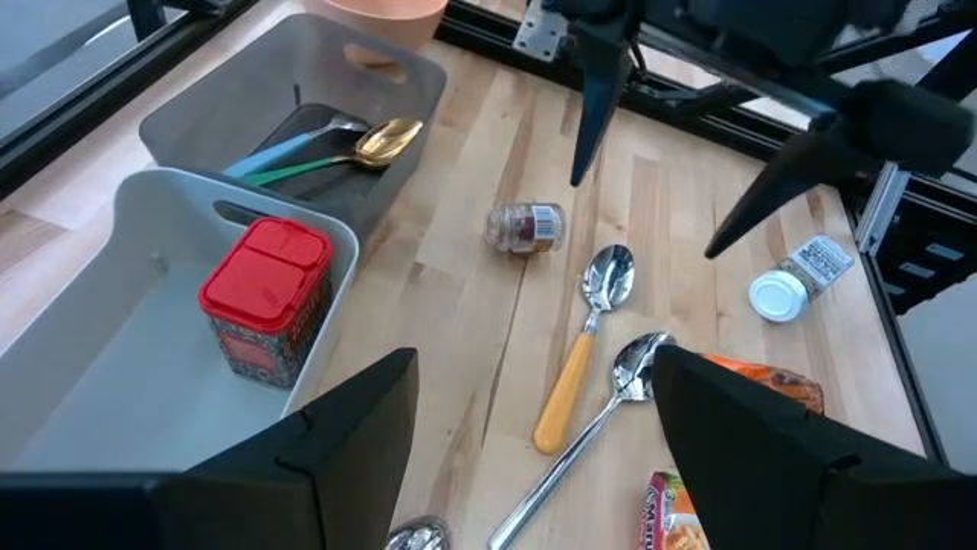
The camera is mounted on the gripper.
**Would telling the robot to swing its gripper rightward in the camera frame send it toward it or away from it, with respect to the light blue handle?**
away from it

**To set a sponge in the same half of the image as the red-lidded container at (266, 291), should the robot put it in the left or right half?**
left

**Which direction, left or right, do you sweep the light blue handle to get it closer to the gripper, as the camera sees it?**
right

